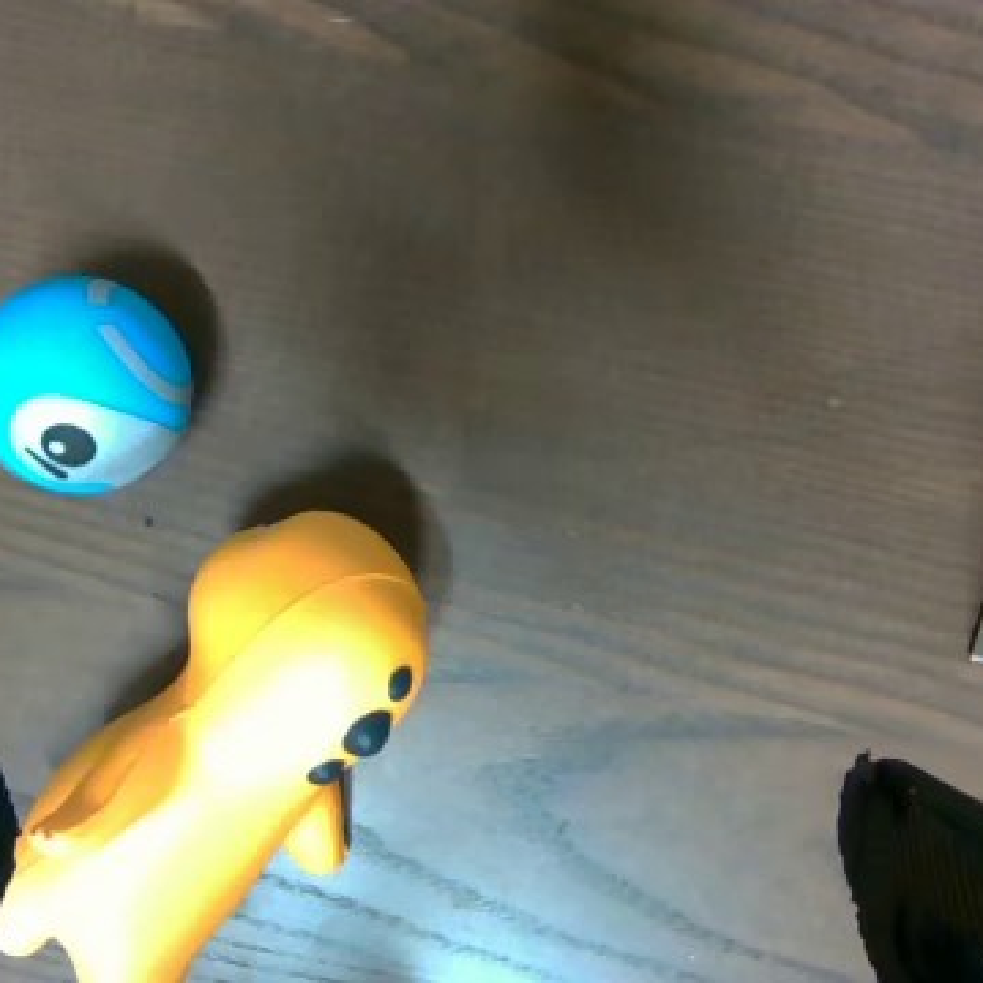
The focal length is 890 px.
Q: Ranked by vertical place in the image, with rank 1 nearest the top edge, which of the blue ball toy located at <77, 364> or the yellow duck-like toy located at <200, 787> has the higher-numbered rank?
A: the yellow duck-like toy
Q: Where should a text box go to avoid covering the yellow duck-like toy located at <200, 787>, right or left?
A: right
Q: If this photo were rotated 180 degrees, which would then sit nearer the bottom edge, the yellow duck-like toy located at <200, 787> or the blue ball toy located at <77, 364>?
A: the blue ball toy
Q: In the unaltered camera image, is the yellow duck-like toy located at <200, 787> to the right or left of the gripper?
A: left
